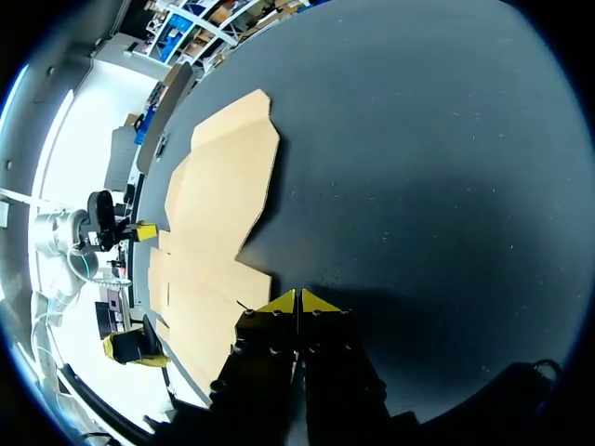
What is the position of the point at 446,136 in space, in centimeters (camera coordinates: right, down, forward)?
(8.5, -5.0, 8.1)

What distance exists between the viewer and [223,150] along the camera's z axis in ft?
0.684

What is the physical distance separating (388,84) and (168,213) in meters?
0.346

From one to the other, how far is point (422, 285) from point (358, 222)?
0.165 ft

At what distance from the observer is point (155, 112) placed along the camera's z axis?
1.210 metres

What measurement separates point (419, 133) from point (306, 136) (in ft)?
0.272

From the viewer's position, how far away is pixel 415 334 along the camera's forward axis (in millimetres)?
77

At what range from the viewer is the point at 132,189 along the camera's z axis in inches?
40.43

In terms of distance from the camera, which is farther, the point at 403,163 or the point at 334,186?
the point at 334,186

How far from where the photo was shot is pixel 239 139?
192 mm

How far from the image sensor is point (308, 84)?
0.149 m

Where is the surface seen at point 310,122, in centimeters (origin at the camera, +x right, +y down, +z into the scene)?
(0.9, -8.0, 14.0)

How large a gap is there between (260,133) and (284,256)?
117 mm

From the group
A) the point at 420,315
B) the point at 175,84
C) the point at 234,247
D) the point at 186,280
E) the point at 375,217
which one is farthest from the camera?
the point at 175,84

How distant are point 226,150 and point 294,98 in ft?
0.323

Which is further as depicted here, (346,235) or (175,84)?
(175,84)

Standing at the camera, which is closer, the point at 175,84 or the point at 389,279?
the point at 389,279

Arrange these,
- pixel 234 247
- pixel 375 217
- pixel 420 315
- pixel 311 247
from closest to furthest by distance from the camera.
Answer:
pixel 420 315 → pixel 375 217 → pixel 311 247 → pixel 234 247

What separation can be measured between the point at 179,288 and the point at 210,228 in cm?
12.7

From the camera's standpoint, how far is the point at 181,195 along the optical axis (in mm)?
266

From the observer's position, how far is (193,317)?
20.4 centimetres

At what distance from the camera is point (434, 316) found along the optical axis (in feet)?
0.242

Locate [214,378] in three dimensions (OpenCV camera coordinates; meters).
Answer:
(-0.106, 0.193, 0.169)
